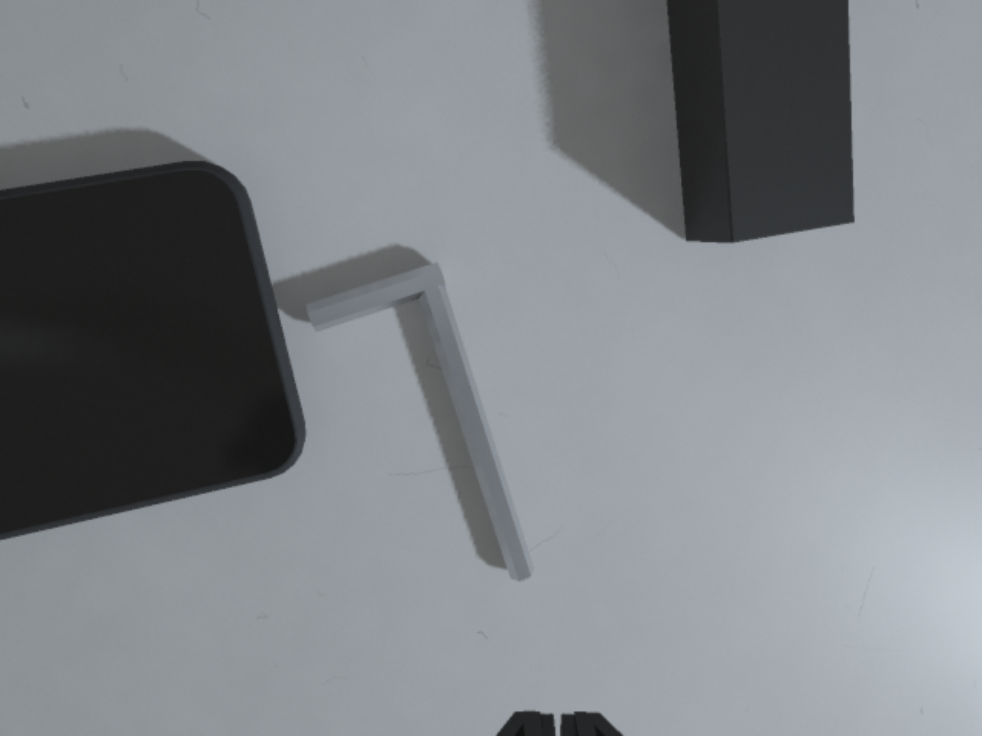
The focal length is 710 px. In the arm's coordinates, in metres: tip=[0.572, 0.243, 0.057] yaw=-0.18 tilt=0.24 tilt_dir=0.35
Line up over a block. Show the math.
Block: pixel (761, 115)
Where the gripper would land: (472, 529)
Gap right in the picture ≈ 0.057 m
Gap up in the picture ≈ 0.099 m
Picture right, in the arm's axes = (cos(yaw), sin(yaw)) = (cos(-0.18), sin(-0.18)) = (0.984, -0.179)
Picture up, in the arm's axes = (-sin(yaw), cos(yaw)) = (0.179, 0.984)
Move = gap right × picture right + gap up × picture up = 0.057 × (0.984, -0.179) + 0.099 × (0.179, 0.984) = (0.074, 0.087) m
Target = tip + move = (0.572, 0.243) + (0.074, 0.087) = (0.646, 0.330) m
Length of the move = √(0.074² + 0.087²) = 0.114 m
Lined up before the move (within 0.02 m)? 0.114 ≥ 0.02, so no
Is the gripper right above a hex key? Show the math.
Hex key: pixel (458, 382)
Where the gripper would land: (472, 529)
Gap right in the picture ≈ -0.005 m
Gap up in the picture ≈ 0.040 m
Picture right, in the arm's axes = (cos(yaw), sin(yaw)) = (cos(-0.18), sin(-0.18)) = (0.984, -0.179)
Picture up, in the arm's axes = (-sin(yaw), cos(yaw)) = (0.179, 0.984)
Move = gap right × picture right + gap up × picture up = -0.005 × (0.984, -0.179) + 0.040 × (0.179, 0.984) = (0.002, 0.040) m
Target = tip + move = (0.572, 0.243) + (0.002, 0.040) = (0.574, 0.283) m
Length of the move = √(0.002² + 0.040²) = 0.040 m
Lined up (within 0.02 m)? 0.040 ≥ 0.02, so no
